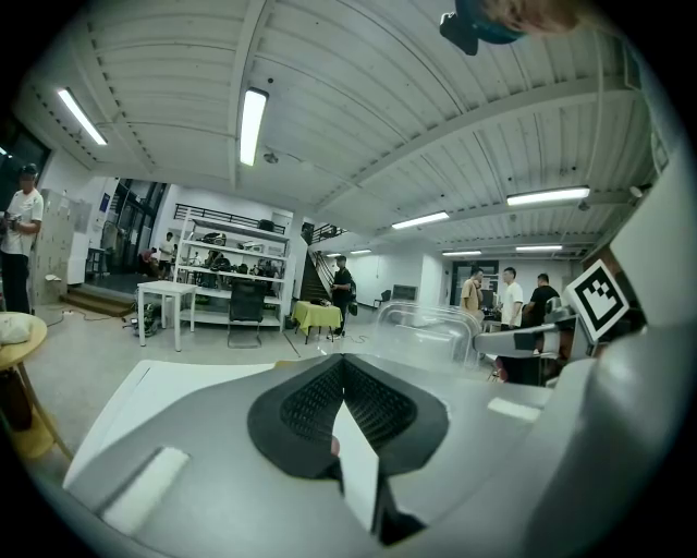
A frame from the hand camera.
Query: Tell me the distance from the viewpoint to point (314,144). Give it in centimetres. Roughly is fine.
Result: 188cm
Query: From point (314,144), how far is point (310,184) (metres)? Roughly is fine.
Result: 1.09m
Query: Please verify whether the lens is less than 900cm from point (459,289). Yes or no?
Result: yes
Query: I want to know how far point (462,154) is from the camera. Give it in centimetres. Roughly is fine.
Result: 159cm
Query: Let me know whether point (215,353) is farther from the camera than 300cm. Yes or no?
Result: no
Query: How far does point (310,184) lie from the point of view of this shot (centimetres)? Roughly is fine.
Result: 294cm
